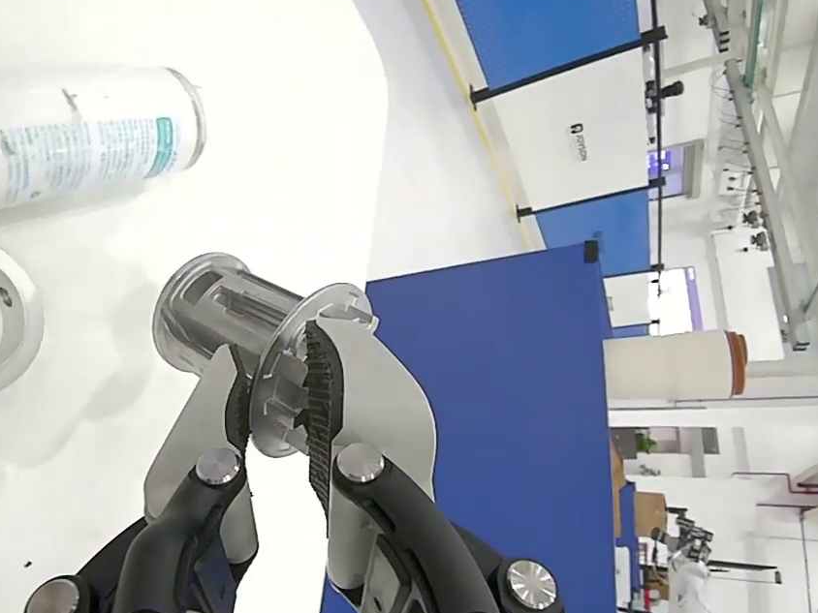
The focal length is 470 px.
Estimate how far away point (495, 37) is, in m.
2.834
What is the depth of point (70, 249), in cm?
18.1
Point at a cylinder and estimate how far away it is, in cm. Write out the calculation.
Pixel: (691, 365)
Endpoints: (674, 335), (677, 399)
Size in the image = sqrt((677 - 674)**2 + (399 - 335)**2) = 64 px
True size ~ 7.3 cm
Distance = focal length * true size / size in the image = 470 * 7.3 / 64 = 53.6 cm
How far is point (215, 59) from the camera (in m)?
0.253
